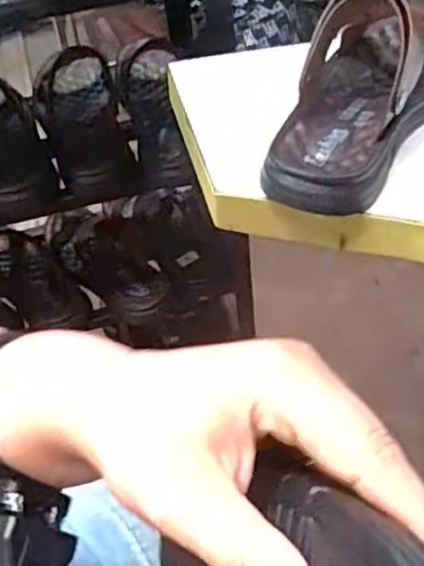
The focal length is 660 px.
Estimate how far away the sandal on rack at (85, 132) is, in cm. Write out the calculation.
Edge pixels: (68, 46), (108, 198)
Actual size ≈ 19.1 cm
Size in pixels = √((108 − 68)² + (198 − 46)²) = 157 px
Depth = focal length × actual size / size in pixels = 660 × 19.1 / 157 = 80.3 cm
